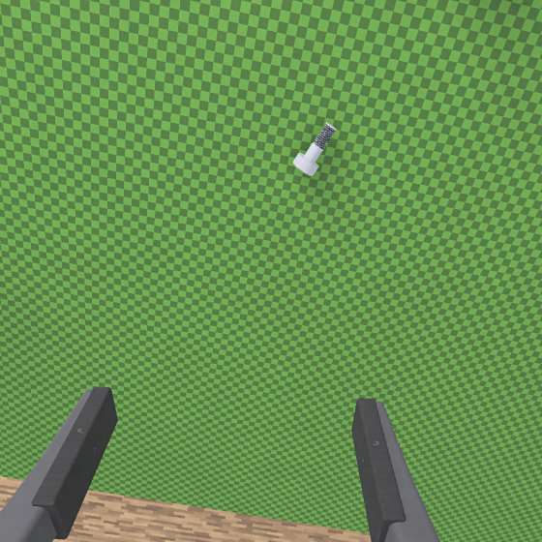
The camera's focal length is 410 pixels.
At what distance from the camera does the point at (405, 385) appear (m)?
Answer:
about 0.529 meters
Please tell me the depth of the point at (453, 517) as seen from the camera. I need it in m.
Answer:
about 0.655 meters
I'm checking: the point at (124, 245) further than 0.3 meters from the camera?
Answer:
yes
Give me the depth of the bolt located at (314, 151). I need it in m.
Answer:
about 0.377 meters
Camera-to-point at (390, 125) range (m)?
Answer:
about 0.381 meters
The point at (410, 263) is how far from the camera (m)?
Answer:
about 0.447 meters
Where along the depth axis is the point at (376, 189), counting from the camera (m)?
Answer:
about 0.409 meters
